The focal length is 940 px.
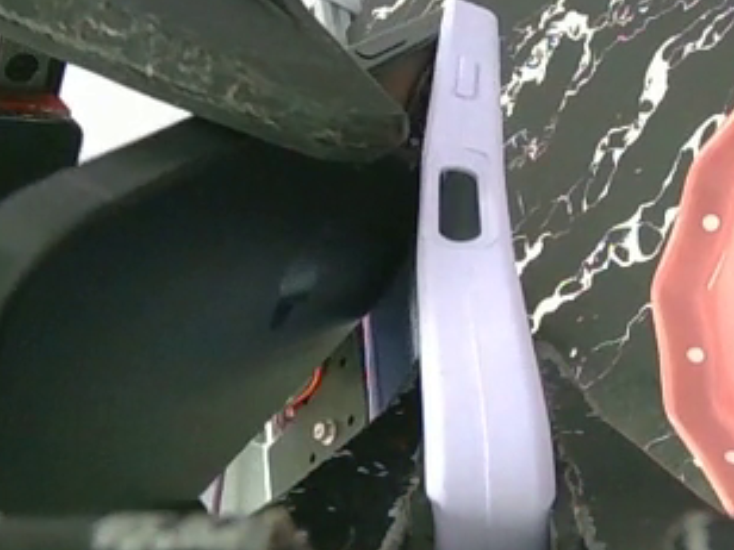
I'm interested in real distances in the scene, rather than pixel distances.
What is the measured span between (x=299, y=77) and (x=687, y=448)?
0.273m

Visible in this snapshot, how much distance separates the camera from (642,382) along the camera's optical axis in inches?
14.39

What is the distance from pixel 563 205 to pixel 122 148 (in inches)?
14.15

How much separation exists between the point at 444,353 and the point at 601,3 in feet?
1.345

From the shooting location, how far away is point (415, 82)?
143 millimetres

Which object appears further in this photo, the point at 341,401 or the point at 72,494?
the point at 341,401

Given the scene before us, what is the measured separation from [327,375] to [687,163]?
0.255 m

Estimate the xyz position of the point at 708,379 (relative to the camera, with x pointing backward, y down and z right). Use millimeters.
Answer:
(-322, 38, 122)

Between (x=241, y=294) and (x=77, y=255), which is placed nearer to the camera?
(x=77, y=255)

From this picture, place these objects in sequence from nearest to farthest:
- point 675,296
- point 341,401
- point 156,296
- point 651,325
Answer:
point 156,296, point 675,296, point 651,325, point 341,401

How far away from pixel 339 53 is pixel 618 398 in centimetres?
28.1

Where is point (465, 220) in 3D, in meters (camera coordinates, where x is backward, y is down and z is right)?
(-0.107, -0.006, 0.011)

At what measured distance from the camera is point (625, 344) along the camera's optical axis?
379 millimetres

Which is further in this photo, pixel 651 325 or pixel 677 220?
pixel 651 325

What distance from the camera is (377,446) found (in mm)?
99

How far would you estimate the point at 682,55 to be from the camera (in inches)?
15.66

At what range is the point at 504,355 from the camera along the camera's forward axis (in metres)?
0.091

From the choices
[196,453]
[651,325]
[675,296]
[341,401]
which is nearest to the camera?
[196,453]

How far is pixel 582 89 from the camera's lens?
0.451m

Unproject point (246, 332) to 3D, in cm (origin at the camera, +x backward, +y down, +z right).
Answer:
(-13.1, 0.8, -1.6)

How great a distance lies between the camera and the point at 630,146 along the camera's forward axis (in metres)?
0.411

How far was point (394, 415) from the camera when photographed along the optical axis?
0.108 m
